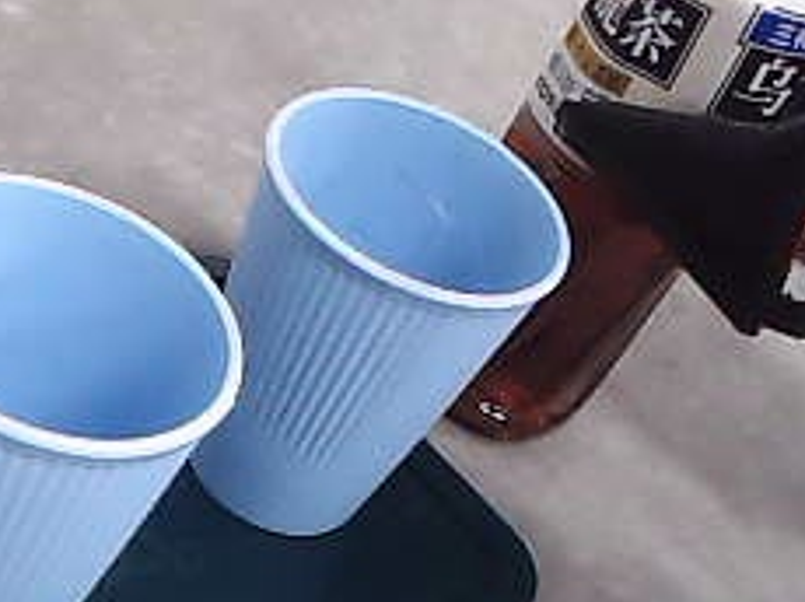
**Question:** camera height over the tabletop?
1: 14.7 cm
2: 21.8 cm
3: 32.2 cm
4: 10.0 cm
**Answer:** 3

